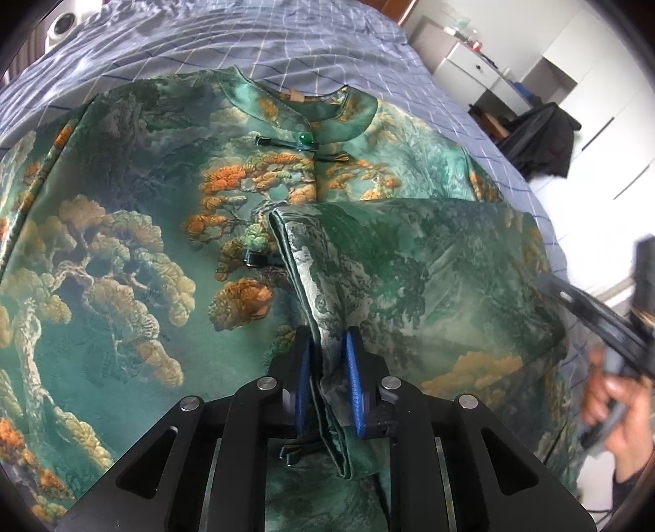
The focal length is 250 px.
Q1. Compared to the spot at pixel (220, 390), how much farther from the lens is the spot at pixel (238, 148)? [cm] Roughly is fine.
A1. Roughly 7 centimeters.

Q2. Compared to the spot at pixel (148, 225), how much farther from the lens is the spot at pixel (289, 142)? [cm] Roughly is fine.
A2. Roughly 6 centimeters.

Q3. Compared to the spot at pixel (373, 393), how much farther from the lens is the spot at pixel (346, 178)? [cm] Roughly is fine.
A3. Roughly 11 centimeters.

Q4. Roughly how far is the spot at pixel (148, 225) from the spot at pixel (238, 148) in the actual scene? [cm] Roughly is fine.
A4. Straight line: 9 centimeters.

